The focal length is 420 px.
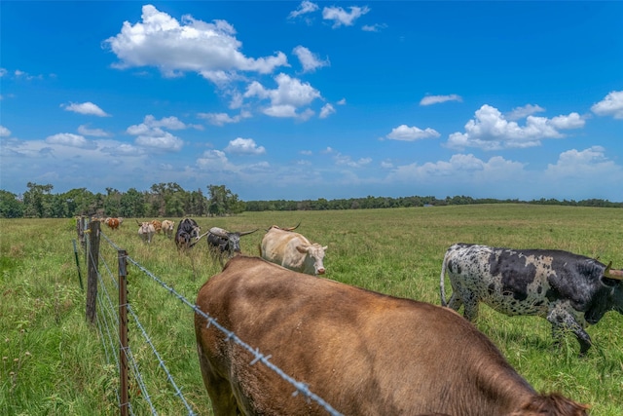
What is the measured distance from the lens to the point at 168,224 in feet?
87.7

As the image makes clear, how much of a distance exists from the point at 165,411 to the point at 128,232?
28.5 m

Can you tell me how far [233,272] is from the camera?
3.57 metres

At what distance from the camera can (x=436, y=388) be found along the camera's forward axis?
1.97 m

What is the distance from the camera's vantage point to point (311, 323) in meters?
2.56

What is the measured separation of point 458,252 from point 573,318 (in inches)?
92.9

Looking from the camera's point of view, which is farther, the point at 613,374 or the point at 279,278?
the point at 613,374

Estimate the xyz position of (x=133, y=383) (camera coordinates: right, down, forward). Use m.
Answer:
(-1.62, 1.60, 3.79)

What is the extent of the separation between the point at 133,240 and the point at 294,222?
116ft

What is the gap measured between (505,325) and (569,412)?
6782 millimetres

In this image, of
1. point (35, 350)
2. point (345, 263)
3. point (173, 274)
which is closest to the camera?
point (35, 350)

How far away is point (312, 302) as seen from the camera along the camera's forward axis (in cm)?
272

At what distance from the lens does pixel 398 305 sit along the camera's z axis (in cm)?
247

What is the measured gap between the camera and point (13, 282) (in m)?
8.33

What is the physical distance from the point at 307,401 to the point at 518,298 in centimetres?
570

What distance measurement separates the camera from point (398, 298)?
2607mm

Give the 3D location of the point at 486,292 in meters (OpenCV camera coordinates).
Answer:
(3.10, 1.50, 7.36)

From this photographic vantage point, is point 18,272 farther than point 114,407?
Yes

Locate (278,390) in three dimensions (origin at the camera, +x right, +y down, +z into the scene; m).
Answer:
(-0.20, 1.10, 2.52)

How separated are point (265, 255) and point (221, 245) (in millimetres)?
3842

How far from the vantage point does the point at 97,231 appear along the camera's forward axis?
541 centimetres

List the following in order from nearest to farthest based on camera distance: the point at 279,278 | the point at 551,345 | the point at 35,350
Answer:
the point at 279,278, the point at 35,350, the point at 551,345

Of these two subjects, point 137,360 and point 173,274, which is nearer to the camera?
point 137,360
